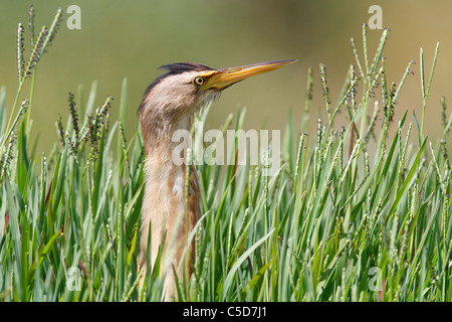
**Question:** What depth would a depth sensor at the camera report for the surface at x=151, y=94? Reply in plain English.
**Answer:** I'd say 580 mm.

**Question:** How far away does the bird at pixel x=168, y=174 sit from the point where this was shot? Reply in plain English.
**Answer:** I'd estimate 544 mm.

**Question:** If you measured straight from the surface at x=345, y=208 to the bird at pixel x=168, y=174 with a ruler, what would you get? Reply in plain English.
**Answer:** Just about 97 mm.

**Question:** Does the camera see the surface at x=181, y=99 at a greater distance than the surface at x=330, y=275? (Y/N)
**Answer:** Y

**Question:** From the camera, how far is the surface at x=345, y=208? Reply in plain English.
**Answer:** 525 mm, roughly.

